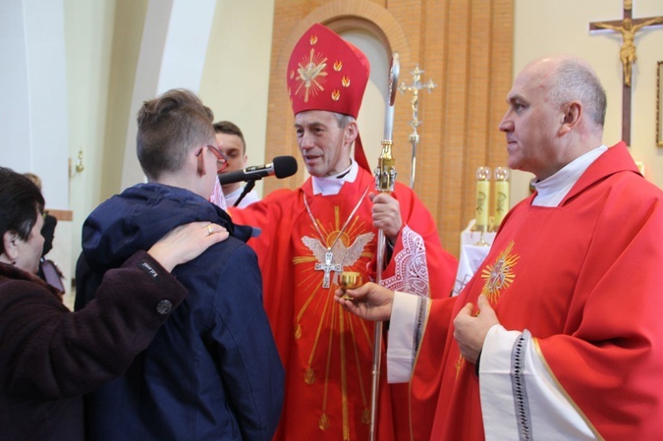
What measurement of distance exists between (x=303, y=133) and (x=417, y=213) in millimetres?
573

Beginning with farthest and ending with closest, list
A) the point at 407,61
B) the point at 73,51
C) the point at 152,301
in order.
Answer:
the point at 407,61 > the point at 73,51 > the point at 152,301

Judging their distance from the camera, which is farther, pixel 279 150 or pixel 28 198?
pixel 279 150

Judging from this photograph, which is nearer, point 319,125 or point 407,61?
point 319,125

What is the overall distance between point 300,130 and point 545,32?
245 inches

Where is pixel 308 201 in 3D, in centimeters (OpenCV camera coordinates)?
(-9, -8, 268)

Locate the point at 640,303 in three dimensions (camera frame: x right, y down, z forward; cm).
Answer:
(67, 18, 140)

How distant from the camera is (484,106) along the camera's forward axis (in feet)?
26.2

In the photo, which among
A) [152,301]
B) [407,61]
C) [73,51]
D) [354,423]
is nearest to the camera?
[152,301]

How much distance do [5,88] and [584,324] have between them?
19.1 ft

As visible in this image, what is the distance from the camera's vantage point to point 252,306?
166 cm

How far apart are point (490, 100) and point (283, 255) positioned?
608cm

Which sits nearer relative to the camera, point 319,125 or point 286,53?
point 319,125

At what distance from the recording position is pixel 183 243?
155cm

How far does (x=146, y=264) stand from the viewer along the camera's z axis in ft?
4.86

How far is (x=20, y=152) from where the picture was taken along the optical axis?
5954 millimetres

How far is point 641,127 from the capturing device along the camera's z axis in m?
7.42

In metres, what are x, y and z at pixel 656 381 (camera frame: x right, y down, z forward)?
(0.69, 0.34, 1.36)

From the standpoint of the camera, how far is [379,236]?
2.33 m

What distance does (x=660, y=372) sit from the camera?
136 centimetres

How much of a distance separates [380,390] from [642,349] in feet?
3.88

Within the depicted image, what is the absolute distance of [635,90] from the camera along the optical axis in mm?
7462

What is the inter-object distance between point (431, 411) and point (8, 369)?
4.19 ft
